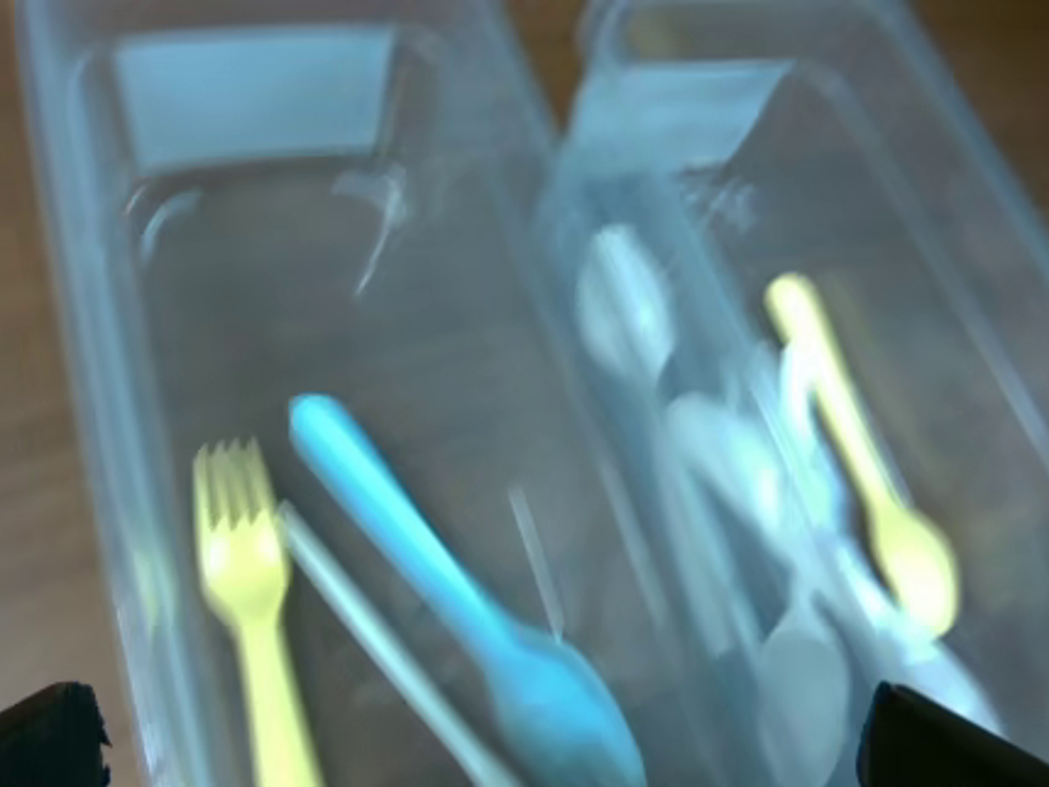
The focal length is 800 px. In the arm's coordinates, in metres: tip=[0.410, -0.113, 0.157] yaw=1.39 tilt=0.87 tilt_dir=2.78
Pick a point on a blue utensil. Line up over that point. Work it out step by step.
Blue utensil: pixel (436, 573)
Going straight down, the gripper lands at: (364, 753)
Offset right in the picture ≈ 0.021 m
Offset up in the picture ≈ 0.059 m
Picture right, in the arm's axes = (cos(yaw), sin(yaw)) = (cos(1.39), sin(1.39)) = (0.180, 0.984)
Picture up, in the arm's axes = (-sin(yaw), cos(yaw)) = (-0.984, 0.180)
Move = offset right × picture right + offset up × picture up = 0.021 × (0.180, 0.984) + 0.059 × (-0.984, 0.180) = (-0.054, 0.031) m
Goal = tip + move = (0.410, -0.113) + (-0.054, 0.031) = (0.356, -0.082) m
Distance to move = √((-0.054)² + 0.031²) = 0.062 m
Already lined up (within 0.02 m)? 0.062 ≥ 0.02, so no
